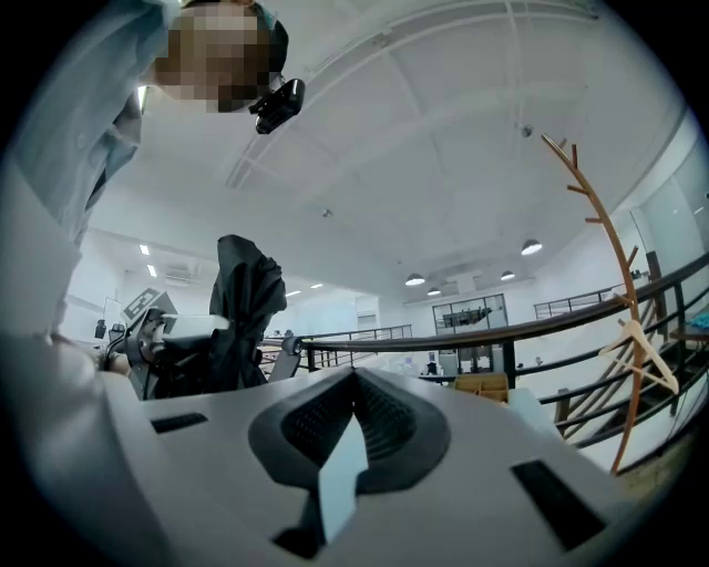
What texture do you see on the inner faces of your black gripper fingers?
They have a dimpled, grid-like texture.
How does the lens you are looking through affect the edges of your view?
The wide fisheye lens bends straight lines and leaves the corners of the image dark.
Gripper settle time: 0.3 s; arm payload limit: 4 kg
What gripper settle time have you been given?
0.3 s
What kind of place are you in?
A large white indoor room with railings
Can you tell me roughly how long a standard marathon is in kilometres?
About 42.2 kilometres
How long would a straight line from the spot at pixel (371, 200) to the spot near (245, 300) be? (in meters) Tell me briefly.
That's roughly 3.63 m.
